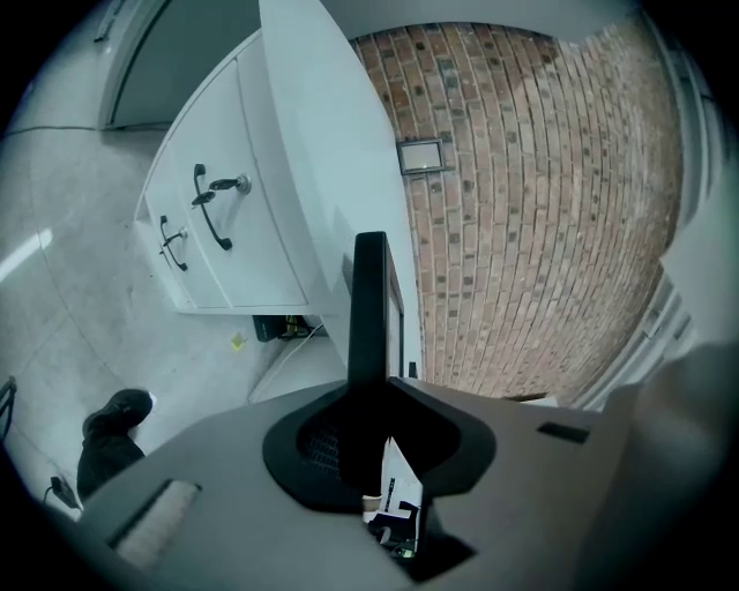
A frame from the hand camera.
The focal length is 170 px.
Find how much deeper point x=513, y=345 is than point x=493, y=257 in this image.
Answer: 0.208 metres
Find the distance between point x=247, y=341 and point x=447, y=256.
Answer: 0.955 metres
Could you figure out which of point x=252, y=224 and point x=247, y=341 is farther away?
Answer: point x=247, y=341
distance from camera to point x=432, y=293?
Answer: 0.777 metres
